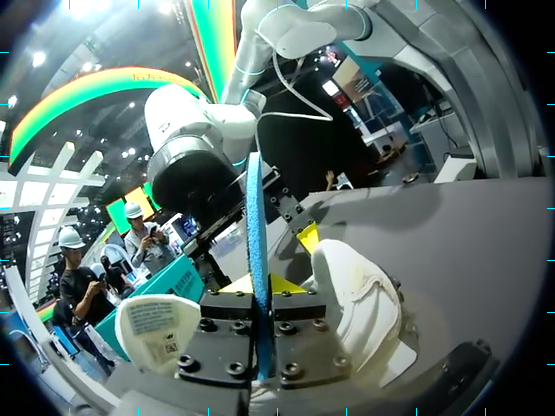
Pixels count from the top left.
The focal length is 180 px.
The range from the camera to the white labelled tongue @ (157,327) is 9 centimetres.
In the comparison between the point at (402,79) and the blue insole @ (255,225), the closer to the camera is the blue insole @ (255,225).
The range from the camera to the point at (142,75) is 222 centimetres.
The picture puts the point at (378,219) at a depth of 30 centimetres.
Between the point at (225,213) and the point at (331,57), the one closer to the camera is the point at (225,213).
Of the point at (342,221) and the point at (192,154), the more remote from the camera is the point at (342,221).
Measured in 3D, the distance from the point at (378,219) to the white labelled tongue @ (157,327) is 36 centimetres.
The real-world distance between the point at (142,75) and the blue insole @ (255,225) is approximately 426 centimetres.
